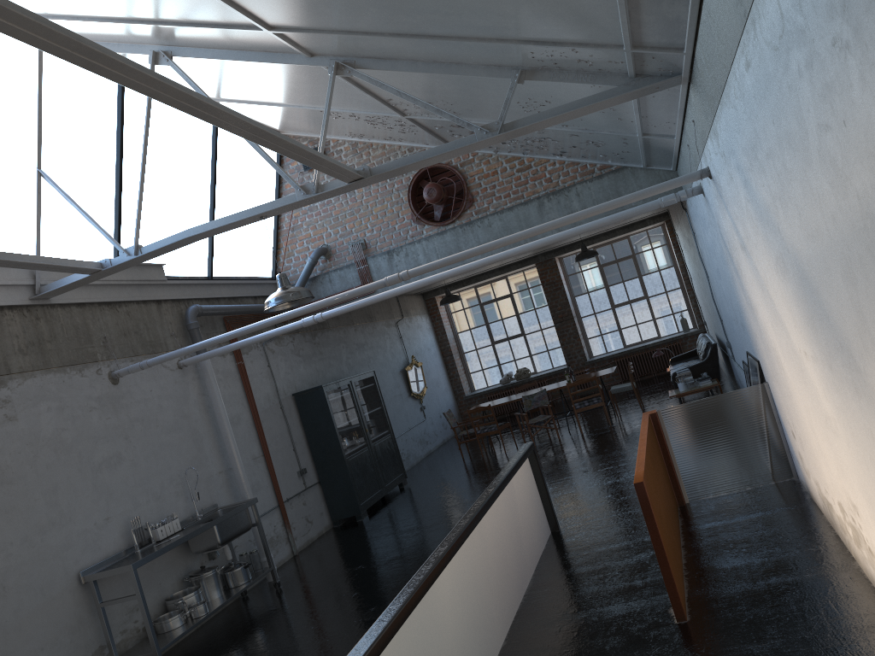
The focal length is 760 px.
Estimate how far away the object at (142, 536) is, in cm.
830.4
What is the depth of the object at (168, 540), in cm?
829.4
